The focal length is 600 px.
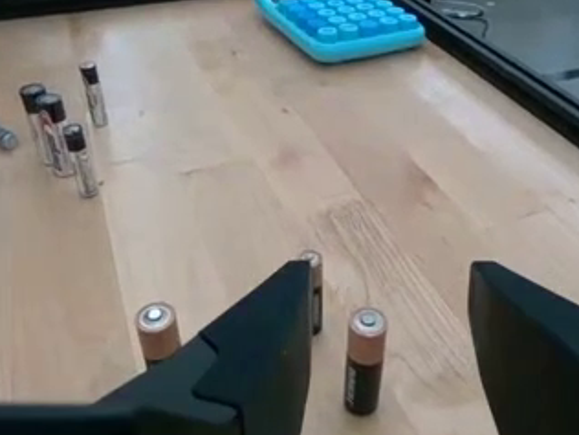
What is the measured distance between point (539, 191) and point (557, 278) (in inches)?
2.86

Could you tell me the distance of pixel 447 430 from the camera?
0.228 metres

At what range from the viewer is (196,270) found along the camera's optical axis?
30.0cm

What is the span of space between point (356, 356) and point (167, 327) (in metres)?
0.067

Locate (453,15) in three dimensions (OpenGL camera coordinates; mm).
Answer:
(800, 983, -2788)

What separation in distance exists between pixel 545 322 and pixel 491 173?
302 mm

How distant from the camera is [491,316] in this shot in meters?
0.092

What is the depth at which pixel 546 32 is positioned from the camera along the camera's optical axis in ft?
8.680

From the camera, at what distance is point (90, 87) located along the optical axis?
1.284ft

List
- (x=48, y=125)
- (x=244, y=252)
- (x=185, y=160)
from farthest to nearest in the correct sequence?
(x=185, y=160)
(x=48, y=125)
(x=244, y=252)

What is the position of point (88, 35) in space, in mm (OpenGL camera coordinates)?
(-178, 162, -534)

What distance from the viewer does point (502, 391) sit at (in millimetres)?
90

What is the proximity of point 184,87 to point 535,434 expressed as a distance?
414 millimetres

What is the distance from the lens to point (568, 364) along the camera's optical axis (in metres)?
0.069

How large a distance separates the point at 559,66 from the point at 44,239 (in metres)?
2.455

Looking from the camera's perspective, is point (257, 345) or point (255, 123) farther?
point (255, 123)

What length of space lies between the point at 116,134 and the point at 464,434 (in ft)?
0.941

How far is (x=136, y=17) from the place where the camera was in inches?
22.42

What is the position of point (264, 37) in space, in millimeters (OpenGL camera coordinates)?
(-22, 161, -528)

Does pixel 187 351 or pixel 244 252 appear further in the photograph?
pixel 244 252

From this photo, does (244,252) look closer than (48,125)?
Yes

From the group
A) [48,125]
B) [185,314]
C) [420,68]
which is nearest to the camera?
[185,314]

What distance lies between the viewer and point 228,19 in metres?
0.564
